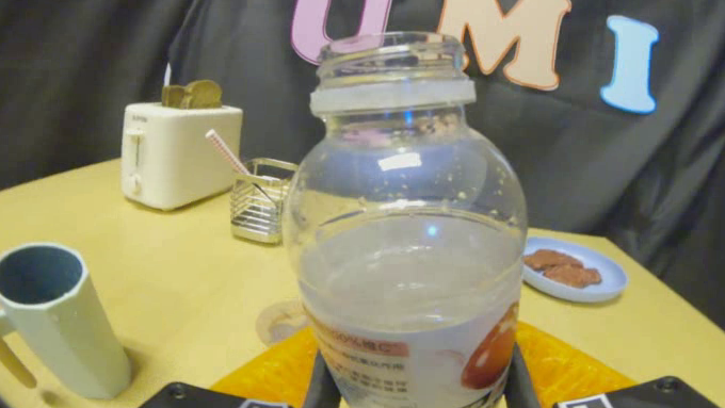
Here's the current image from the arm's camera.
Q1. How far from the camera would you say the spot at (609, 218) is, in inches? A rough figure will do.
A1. The spot at (609, 218) lies at roughly 27 inches from the camera.

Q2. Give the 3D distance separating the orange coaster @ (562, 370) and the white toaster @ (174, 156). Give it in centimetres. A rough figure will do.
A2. The real-world distance between the orange coaster @ (562, 370) and the white toaster @ (174, 156) is approximately 51 centimetres.

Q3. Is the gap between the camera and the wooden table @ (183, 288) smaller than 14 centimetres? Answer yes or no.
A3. no

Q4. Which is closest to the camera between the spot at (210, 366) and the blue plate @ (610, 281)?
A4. Of the two, the spot at (210, 366) and the blue plate @ (610, 281), the one nearest the camera is the spot at (210, 366).

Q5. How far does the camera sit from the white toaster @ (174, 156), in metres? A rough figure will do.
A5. The depth of the white toaster @ (174, 156) is 0.45 metres.

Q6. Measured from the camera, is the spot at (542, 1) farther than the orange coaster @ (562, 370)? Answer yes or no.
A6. yes

